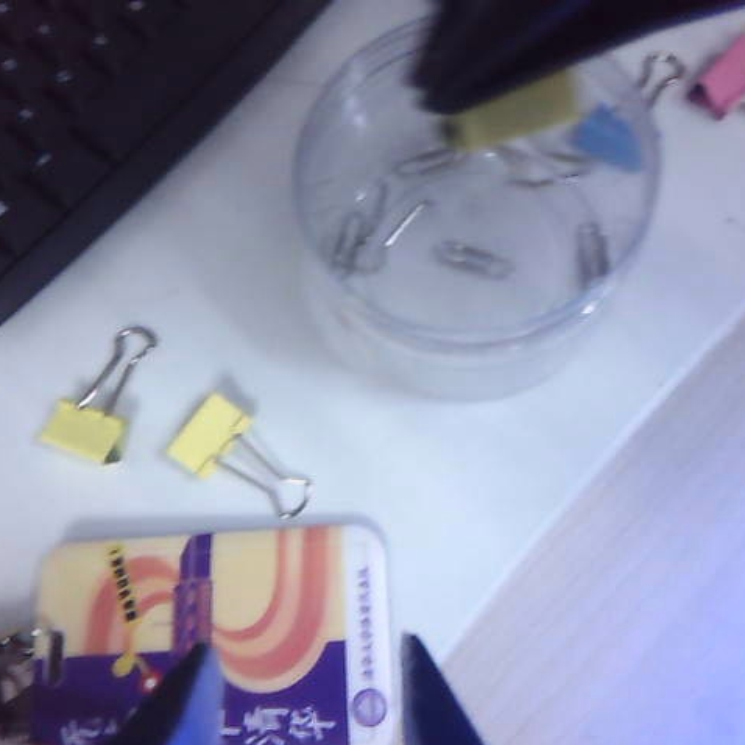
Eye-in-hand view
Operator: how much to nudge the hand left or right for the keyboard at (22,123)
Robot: About 0.123 m to the left, I think.
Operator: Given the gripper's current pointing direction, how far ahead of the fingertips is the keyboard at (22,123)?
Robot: Roughly 0.205 m ahead of the tips.
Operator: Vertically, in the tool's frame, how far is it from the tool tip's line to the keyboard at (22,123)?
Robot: Estimate: 0.034 m up.
